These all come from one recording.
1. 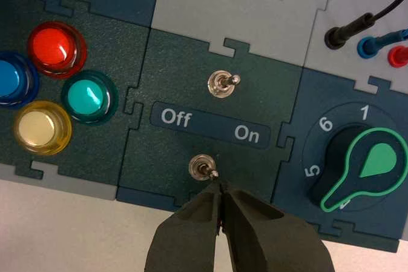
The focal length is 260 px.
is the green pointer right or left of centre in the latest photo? Right
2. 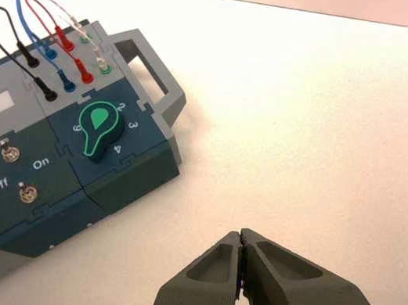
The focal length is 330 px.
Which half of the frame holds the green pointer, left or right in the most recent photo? Left
